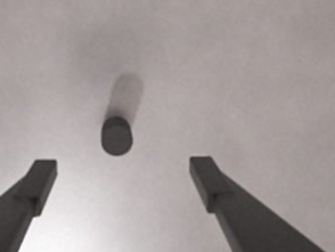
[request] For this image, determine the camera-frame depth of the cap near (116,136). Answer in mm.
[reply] 227
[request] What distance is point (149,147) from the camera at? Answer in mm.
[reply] 260
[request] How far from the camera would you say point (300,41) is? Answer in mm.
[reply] 253
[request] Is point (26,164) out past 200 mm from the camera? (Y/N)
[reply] Y
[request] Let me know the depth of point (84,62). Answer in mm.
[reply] 224
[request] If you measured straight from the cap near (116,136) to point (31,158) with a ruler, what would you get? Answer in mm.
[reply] 77
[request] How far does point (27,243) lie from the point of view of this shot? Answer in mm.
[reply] 268
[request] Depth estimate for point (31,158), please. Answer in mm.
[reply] 242
